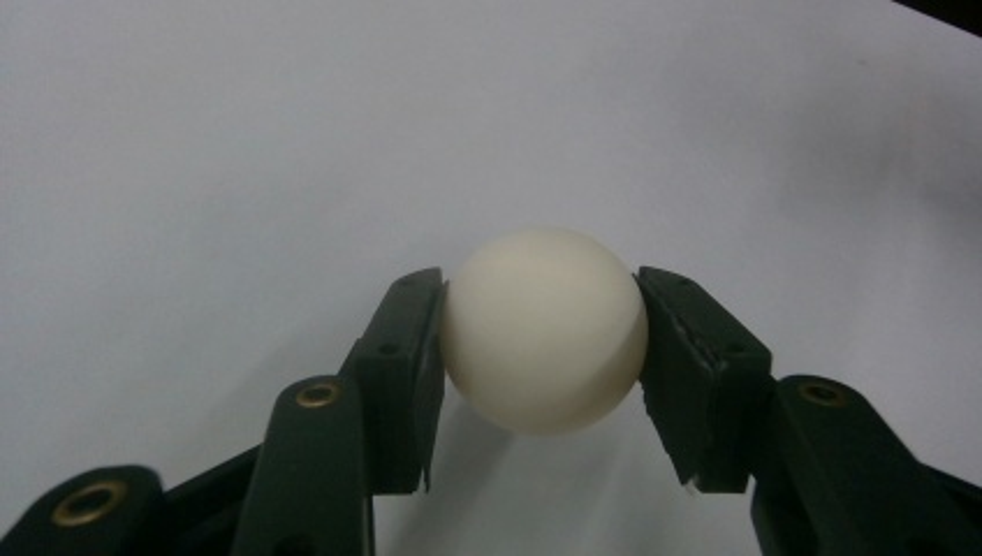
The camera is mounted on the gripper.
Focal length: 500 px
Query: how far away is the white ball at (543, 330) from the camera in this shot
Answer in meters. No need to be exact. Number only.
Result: 0.07
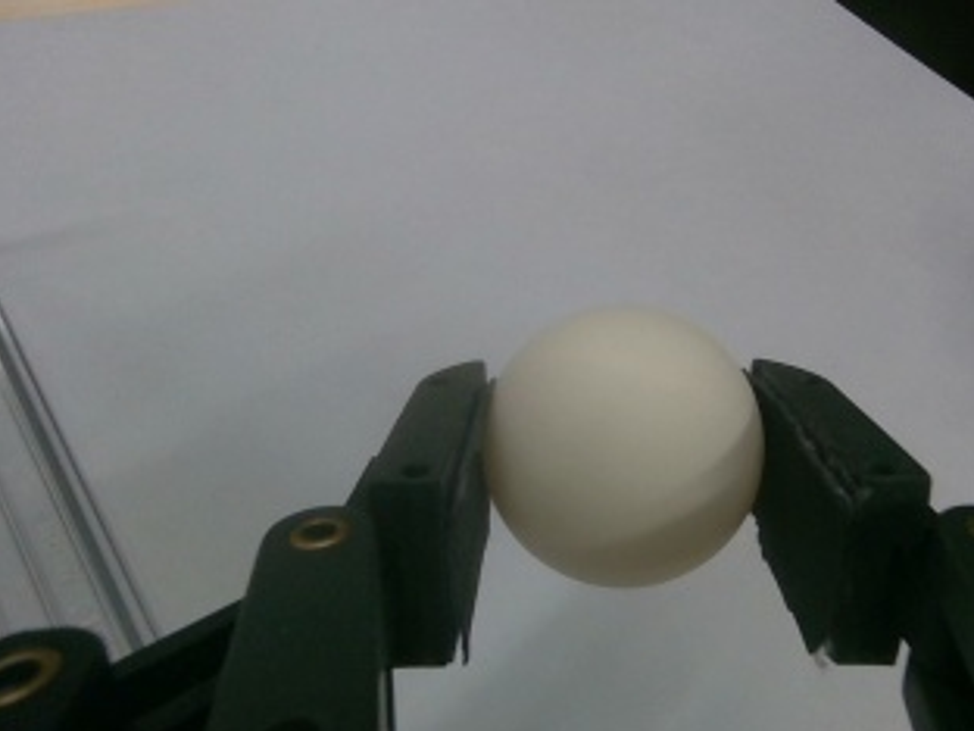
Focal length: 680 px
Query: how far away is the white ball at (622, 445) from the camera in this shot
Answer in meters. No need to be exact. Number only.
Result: 0.07
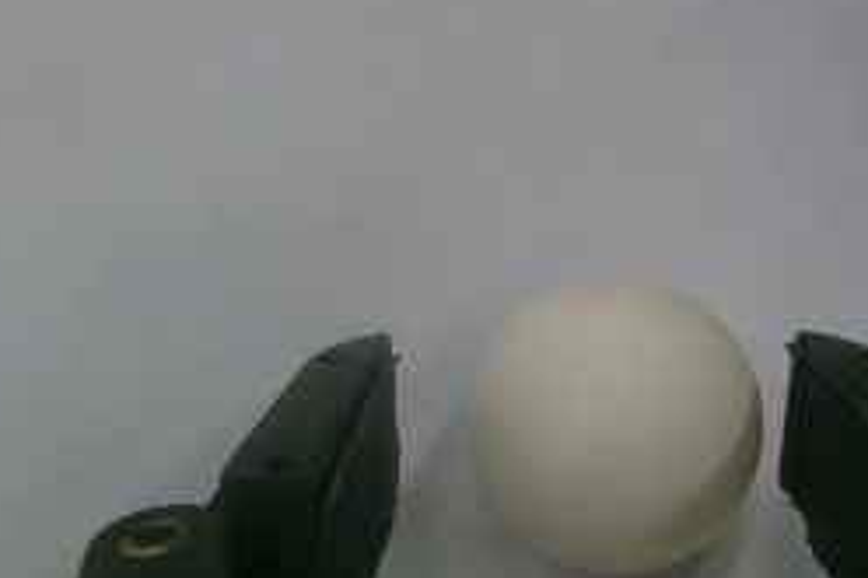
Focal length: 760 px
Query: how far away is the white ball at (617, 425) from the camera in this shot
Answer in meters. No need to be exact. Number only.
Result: 0.09
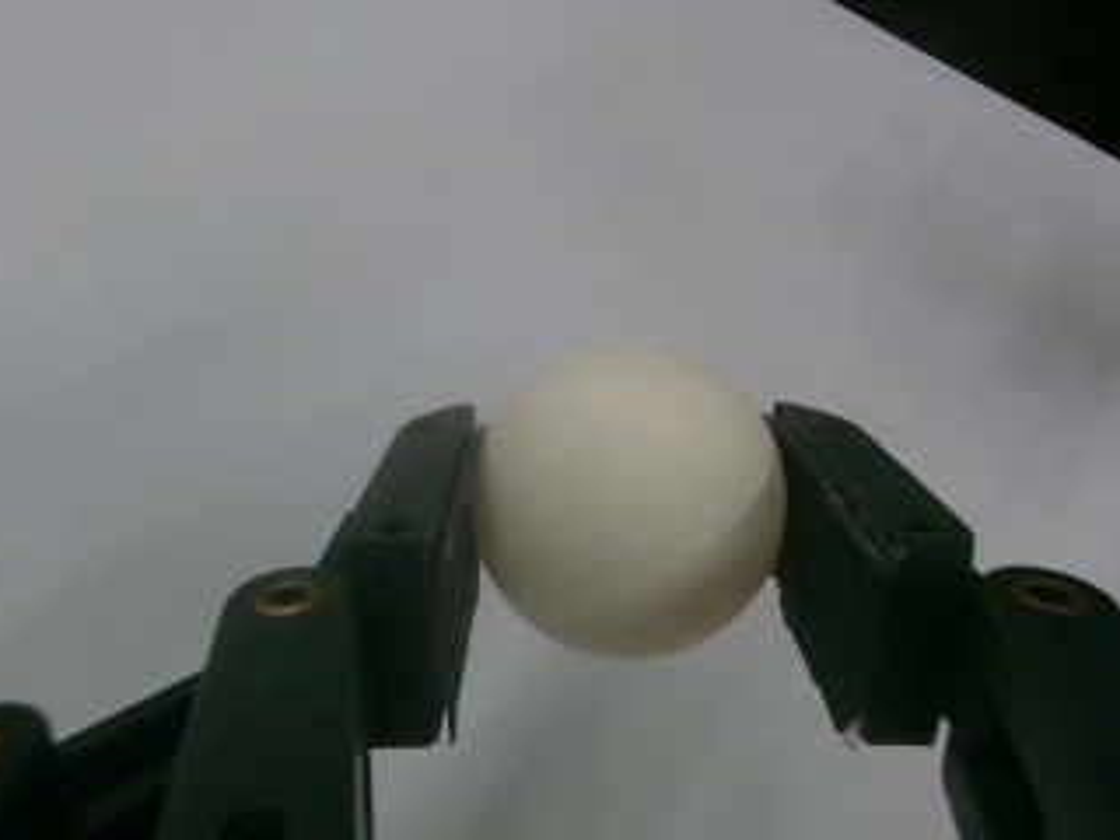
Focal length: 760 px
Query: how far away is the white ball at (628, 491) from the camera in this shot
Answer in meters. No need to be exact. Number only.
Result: 0.07
